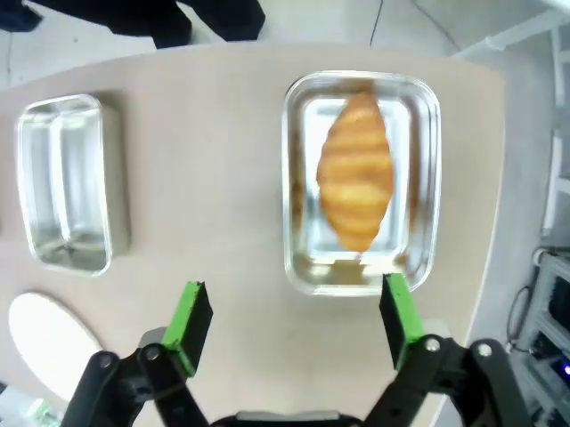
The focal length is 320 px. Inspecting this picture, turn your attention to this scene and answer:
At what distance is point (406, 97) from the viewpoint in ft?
0.83

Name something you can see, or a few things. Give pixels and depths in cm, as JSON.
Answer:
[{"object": "container", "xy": [427, 187], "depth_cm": 26.0}, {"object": "bread", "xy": [355, 173], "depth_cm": 25.6}]

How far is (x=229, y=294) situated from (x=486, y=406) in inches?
11.82

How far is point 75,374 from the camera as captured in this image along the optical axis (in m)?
0.40

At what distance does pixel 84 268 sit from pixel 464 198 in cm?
40.9

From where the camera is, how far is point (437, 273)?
1.055 feet

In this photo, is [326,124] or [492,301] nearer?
[326,124]

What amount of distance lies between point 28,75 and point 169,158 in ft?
5.37

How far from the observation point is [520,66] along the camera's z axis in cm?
95.5

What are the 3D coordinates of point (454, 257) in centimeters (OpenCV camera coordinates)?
(18.3, 4.1, 31.5)

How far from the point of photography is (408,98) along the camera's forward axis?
0.831 ft

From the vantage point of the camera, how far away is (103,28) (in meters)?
1.10

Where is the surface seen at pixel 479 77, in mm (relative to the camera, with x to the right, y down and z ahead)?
(198, -145, 265)

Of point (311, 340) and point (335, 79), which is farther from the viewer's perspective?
point (311, 340)

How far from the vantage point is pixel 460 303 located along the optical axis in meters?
0.33

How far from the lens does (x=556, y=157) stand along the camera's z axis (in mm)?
994

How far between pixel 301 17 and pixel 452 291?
106.1cm

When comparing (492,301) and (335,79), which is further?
(492,301)
